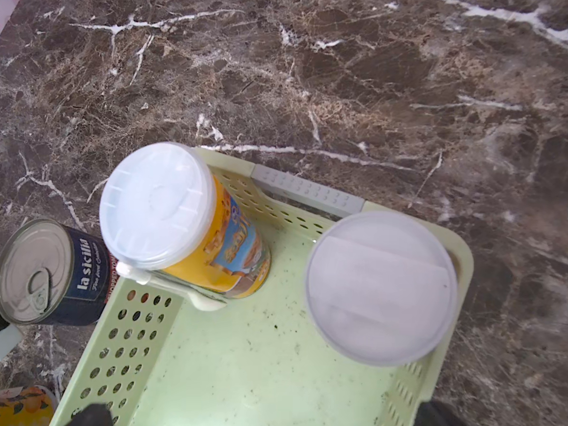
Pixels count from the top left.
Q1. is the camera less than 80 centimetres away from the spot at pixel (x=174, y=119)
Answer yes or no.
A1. yes

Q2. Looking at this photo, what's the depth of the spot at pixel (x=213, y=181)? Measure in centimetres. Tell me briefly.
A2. The distance from the camera to the spot at pixel (x=213, y=181) is 17.0 centimetres.

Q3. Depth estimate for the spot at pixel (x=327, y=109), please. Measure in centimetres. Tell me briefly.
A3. From where the picture was taken, the spot at pixel (x=327, y=109) is about 32.6 centimetres away.

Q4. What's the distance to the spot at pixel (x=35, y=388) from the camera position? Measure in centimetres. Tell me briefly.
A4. From the lens, the spot at pixel (x=35, y=388) is about 29.4 centimetres away.

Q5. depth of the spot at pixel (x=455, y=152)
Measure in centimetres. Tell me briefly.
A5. The camera is separated from the spot at pixel (x=455, y=152) by 28.4 centimetres.

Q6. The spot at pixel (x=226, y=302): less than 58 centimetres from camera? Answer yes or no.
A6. yes

